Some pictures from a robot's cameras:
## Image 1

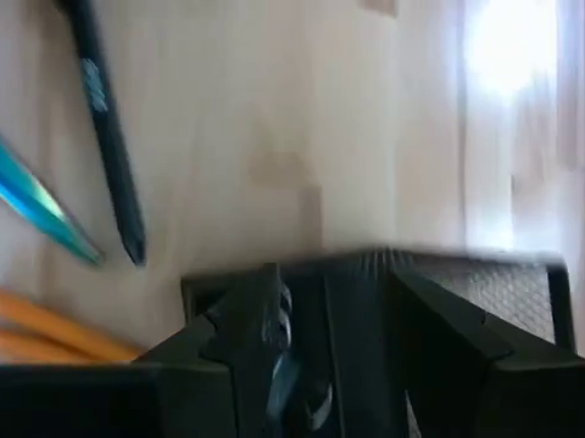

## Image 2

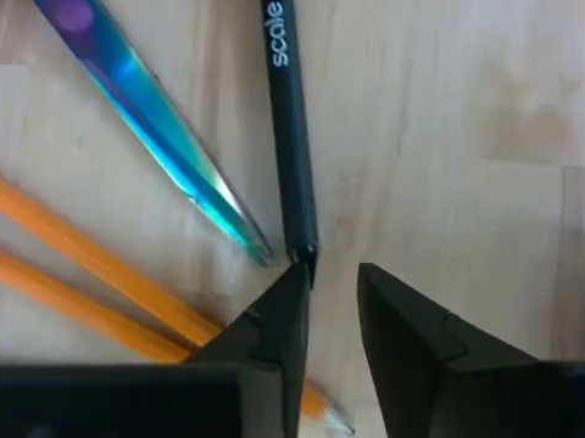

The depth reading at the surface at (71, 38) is 11.5 centimetres.
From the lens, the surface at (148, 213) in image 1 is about 17.0 centimetres away.
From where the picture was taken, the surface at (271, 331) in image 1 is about 8.6 centimetres away.
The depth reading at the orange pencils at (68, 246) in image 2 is 11.8 centimetres.
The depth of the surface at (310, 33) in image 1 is 19.9 centimetres.
